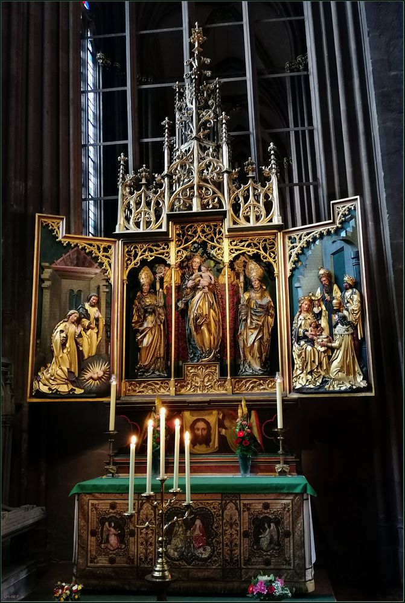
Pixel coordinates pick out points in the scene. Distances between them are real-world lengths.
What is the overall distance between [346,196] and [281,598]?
563cm

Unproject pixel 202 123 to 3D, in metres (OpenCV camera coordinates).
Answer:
(0.00, -2.50, 7.91)

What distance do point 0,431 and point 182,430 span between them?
218cm

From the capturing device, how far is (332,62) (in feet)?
30.0

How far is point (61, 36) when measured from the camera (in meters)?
9.64

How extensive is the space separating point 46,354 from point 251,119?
5.33 metres

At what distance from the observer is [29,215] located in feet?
27.9

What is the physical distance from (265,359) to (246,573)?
258cm

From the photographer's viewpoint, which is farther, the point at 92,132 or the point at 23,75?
the point at 92,132

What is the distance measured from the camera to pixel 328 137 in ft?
29.1

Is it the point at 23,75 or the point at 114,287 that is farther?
the point at 23,75

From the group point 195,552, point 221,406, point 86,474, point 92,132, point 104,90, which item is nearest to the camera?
point 195,552

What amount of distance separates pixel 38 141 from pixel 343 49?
5.05 m

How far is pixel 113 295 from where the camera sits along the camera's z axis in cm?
737

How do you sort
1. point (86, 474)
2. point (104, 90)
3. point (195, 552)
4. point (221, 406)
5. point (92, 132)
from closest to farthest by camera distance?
point (195, 552) → point (221, 406) → point (86, 474) → point (104, 90) → point (92, 132)

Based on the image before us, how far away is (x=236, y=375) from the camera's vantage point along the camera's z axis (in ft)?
23.7

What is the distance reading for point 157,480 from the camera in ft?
19.6

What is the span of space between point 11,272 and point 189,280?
8.51 feet

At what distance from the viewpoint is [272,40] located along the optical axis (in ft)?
50.5

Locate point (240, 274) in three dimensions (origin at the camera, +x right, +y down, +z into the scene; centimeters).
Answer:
(50, -36, 747)

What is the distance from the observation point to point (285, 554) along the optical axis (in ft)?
18.0

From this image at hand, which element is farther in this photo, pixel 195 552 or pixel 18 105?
pixel 18 105

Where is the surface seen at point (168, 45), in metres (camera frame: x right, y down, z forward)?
(-0.88, -6.65, 14.63)
